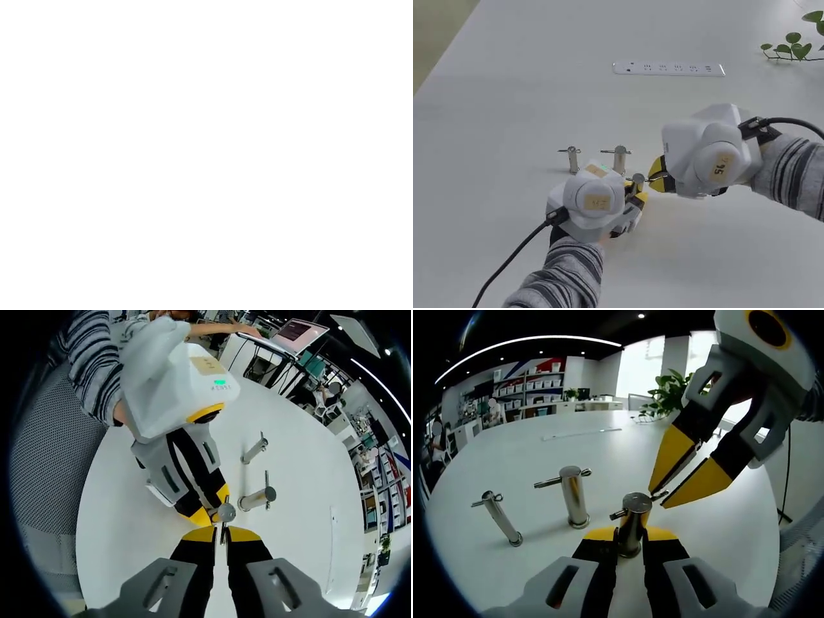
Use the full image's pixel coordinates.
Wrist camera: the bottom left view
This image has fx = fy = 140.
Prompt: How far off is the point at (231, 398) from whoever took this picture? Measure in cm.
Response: Approximately 7.5 cm.

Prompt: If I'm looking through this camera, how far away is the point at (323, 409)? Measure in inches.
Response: Approximately 63.4 in.

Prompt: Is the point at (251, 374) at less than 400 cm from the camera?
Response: Yes.

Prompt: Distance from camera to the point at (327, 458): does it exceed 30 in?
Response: No.

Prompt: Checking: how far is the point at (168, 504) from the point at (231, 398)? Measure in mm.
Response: Approximately 101 mm.

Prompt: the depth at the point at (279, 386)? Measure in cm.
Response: Approximately 151.1 cm.

